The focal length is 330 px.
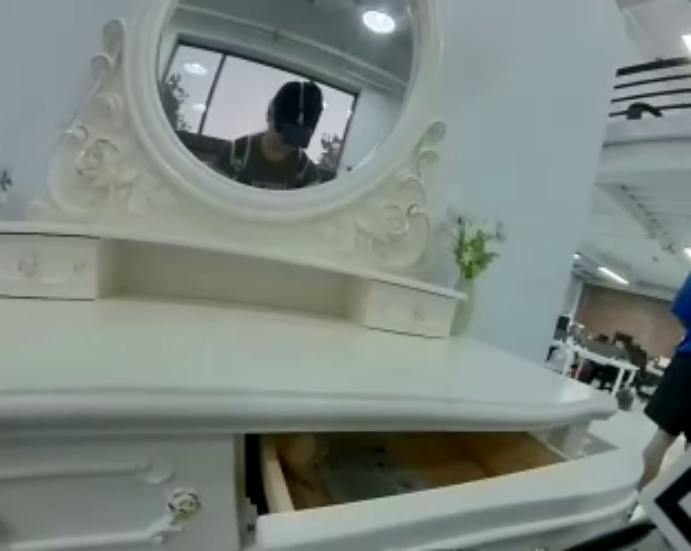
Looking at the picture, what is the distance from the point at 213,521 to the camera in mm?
218

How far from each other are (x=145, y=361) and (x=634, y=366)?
21.738ft

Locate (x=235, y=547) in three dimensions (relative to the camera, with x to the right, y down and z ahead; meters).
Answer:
(-0.109, 0.216, 0.226)

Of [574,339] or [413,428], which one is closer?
[413,428]

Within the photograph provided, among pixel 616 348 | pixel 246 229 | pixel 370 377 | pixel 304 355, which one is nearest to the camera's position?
pixel 370 377

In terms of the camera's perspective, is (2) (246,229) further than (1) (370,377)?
Yes

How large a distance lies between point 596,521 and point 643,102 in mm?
4161

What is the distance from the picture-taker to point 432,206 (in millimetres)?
687

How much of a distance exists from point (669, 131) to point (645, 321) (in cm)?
381.5

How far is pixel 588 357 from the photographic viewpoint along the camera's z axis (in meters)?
4.69

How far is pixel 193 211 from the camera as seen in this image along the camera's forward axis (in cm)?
55.8

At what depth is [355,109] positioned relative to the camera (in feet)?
2.16

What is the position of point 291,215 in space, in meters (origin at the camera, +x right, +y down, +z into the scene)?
(-0.092, -0.101, 0.602)

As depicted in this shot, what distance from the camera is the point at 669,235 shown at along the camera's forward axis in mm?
3188

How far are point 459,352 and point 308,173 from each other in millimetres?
414

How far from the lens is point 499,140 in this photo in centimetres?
75.0

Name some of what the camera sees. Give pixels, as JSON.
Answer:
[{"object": "open drawer", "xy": [424, 501]}, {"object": "oval mirror", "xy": [291, 56]}]

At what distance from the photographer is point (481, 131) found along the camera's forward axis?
28.76 inches
